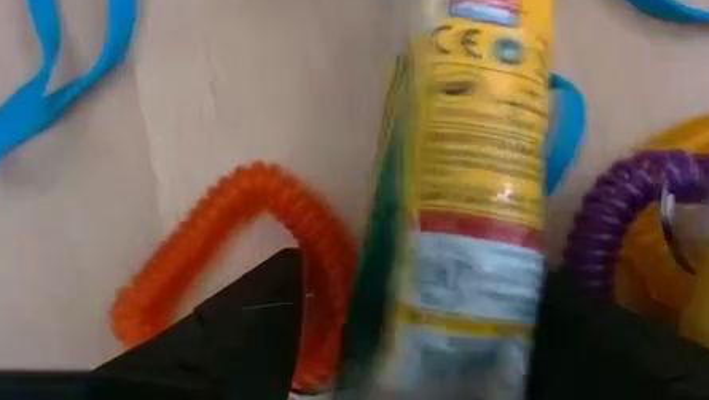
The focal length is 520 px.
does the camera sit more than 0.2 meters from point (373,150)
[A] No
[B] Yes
[A] No

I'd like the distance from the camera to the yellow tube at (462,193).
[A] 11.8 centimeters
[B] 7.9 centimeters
[B] 7.9 centimeters

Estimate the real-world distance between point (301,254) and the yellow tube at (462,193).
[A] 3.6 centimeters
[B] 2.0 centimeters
[A] 3.6 centimeters

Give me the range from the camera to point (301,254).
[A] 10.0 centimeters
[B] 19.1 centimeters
[A] 10.0 centimeters

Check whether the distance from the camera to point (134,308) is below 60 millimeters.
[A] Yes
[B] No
[B] No

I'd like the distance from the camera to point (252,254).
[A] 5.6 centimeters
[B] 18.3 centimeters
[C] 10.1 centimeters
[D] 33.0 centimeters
[C] 10.1 centimeters

